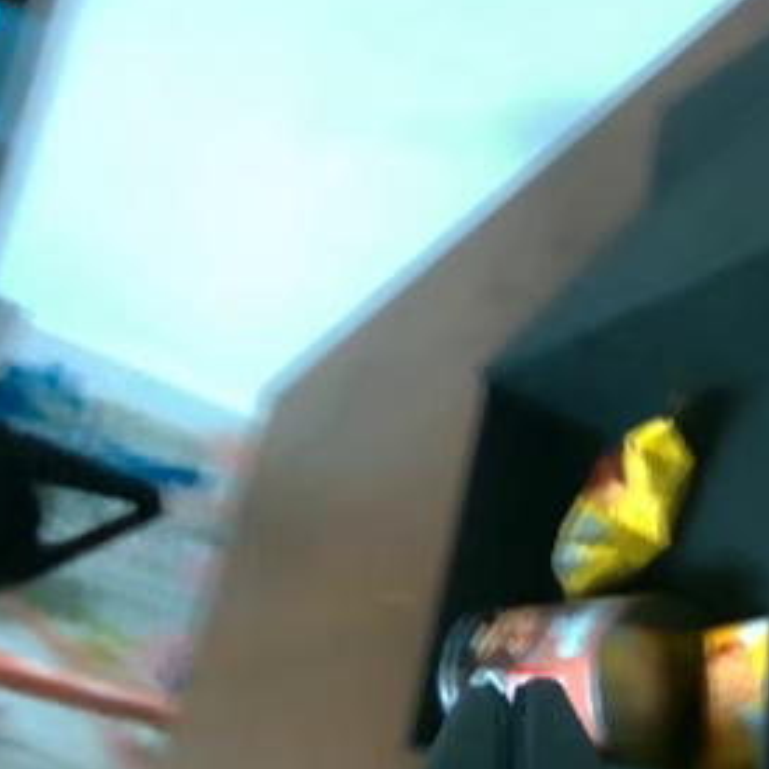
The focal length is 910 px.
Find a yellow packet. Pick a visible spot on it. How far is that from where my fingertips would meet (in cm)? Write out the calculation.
Where the fingertips would meet: pixel (495, 750), depth ≈ 9.5 cm
Yellow packet: pixel (613, 535), depth ≈ 39.8 cm
Ahead = object depth - fingertip depth = 39.8 - 9.5 = 30.3 cm
Right of the fingertips ≈ 5.1 cm
Down from the fingertips ≈ 1.7 cm
Distance = √(ahead² + right² + down²) = √(30.3² + 5.1² + 1.7²) = 30.8 cm
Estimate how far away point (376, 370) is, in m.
0.803
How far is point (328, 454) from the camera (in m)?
0.818
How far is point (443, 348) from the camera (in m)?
0.696
